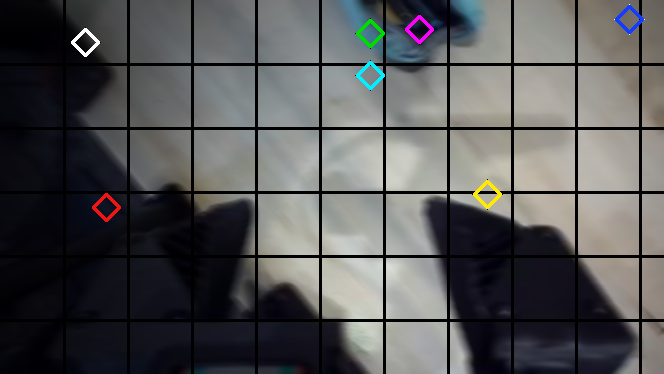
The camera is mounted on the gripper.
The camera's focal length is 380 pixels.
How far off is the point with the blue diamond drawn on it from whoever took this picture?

326 mm

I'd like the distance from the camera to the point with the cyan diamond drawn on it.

372 mm

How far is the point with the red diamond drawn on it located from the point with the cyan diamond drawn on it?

1381 mm

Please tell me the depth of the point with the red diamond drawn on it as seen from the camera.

1410 mm

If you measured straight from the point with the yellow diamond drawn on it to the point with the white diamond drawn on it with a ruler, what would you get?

455 mm

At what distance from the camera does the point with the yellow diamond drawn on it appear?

376 mm

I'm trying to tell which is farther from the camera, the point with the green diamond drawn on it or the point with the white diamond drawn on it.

the point with the white diamond drawn on it

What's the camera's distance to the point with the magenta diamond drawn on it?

314 mm

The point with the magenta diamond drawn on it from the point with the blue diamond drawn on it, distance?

184 mm

